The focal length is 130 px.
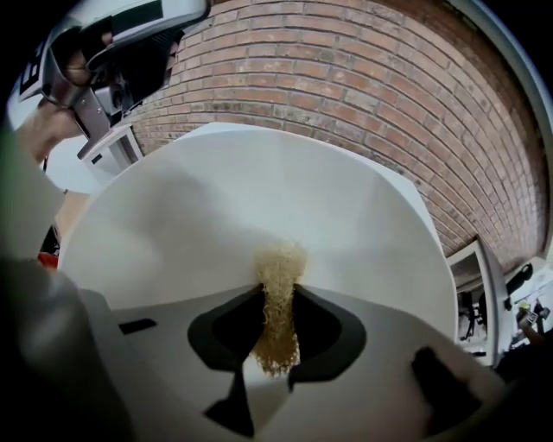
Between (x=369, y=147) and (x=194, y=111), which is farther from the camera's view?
(x=194, y=111)

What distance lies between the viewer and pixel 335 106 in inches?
13.59

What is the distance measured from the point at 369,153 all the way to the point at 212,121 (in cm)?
74.3

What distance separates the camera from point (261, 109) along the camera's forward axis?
43.5 centimetres

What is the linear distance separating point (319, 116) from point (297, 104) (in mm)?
92

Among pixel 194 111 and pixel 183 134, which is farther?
pixel 183 134

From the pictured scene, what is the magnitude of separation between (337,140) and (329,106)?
0.428 ft

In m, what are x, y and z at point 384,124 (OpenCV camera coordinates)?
(0.375, -0.336, 0.317)

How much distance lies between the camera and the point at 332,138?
1.437 feet

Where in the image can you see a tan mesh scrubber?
(278, 286)

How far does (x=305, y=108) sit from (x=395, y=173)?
0.394 metres

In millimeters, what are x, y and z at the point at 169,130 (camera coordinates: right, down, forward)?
(-747, -620, 635)

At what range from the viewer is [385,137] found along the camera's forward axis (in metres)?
0.347

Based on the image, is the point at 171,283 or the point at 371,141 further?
the point at 371,141

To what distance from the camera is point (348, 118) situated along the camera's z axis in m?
0.360

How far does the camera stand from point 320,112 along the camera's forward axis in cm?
38.0

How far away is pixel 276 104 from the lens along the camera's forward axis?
40.4 centimetres

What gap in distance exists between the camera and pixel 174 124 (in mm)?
592
